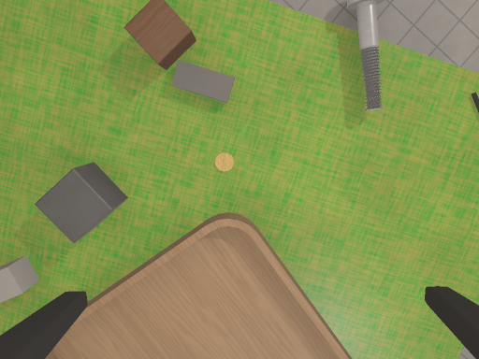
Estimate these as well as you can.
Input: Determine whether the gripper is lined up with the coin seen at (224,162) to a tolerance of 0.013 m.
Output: Nope
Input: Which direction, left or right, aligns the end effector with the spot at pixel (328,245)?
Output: Right
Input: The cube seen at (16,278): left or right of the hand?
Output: Left
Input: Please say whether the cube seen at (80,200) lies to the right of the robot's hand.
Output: Nope
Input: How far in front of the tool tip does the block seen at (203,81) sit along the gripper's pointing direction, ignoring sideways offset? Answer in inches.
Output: 8.7 in
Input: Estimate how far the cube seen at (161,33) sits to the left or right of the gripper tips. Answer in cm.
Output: Left 7.2 cm
